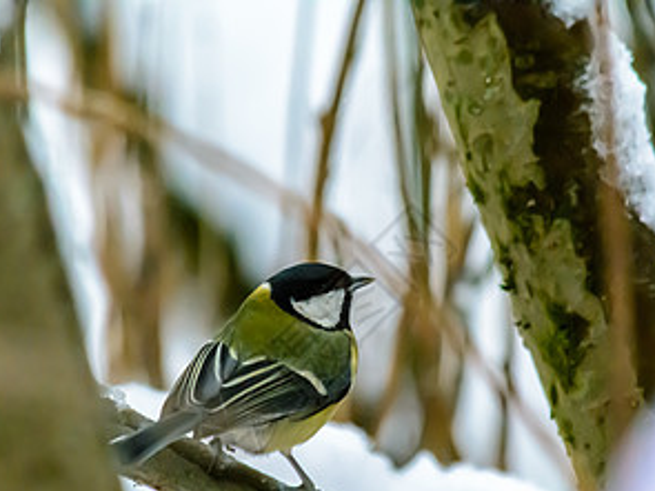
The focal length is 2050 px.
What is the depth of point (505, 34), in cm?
60.2
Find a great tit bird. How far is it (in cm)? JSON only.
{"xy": [265, 372], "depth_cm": 84.5}
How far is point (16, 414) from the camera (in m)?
0.405
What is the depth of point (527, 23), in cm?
60.1
